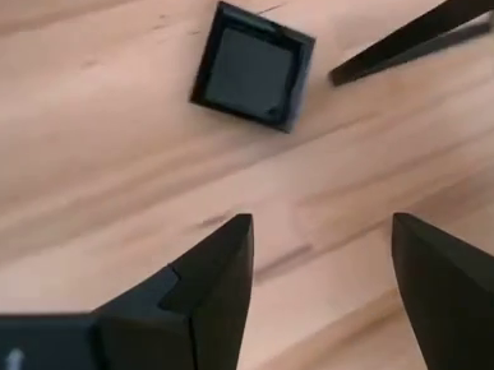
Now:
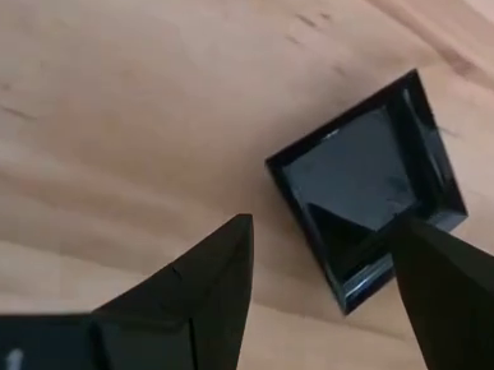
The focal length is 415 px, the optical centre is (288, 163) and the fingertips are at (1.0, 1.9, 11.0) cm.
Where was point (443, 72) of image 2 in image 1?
out of view
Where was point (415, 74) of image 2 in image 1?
[221, 2]
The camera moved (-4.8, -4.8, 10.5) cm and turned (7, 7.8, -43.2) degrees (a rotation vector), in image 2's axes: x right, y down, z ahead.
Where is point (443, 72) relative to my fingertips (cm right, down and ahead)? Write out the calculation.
Same point in image 1: out of view, so can't triangulate
Estimated depth: about 16.6 cm
Right of the camera = (x - centre x) * depth / focal length = (443 - 288) * 16.6 / 415 = 6.2 cm
Down from the camera = (y - centre y) * depth / focal length = (72 - 163) * 16.6 / 415 = -3.6 cm
Offset = (right, down, depth) - fingertips = (6.2, -3.6, 16.6) - (1.0, 1.9, 11.0) = (5.2, -5.5, 5.6) cm
If I closed now, would that point be between the fingertips? no
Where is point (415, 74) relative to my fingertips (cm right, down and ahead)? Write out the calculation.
Same point in image 1: (221, 2)
Lens distortion: small
Corrected for the turn = (221, 2) rotated by (-7, -7.8, 43.2) degrees = (279, 30)
Disparity in x = 279 - 415 = -136 px
Pixels from centre = 279 - 288 = -9 px
Depth = (focal length * move right - pixels from centre * move ahead) / disparity = (415 * (-4.8) - (-9) * 10.5) / (-136) = (-1992 - (-94.5)) / (-136) = -1897.5 / (-136) = 14.0 cm
Right of the camera = (x - centre x) * depth / focal length = (415 - 288) * 14.0 / 415 = 4.3 cm
Down from the camera = (y - centre y) * depth / focal length = (74 - 163) * 14.0 / 415 = -3.0 cm
Offset = (right, down, depth) - fingertips = (4.3, -3.0, 14.0) - (1.0, 1.9, 11.0) = (3.3, -4.9, 3.0) cm
If I closed now, would that point be between the fingertips? no
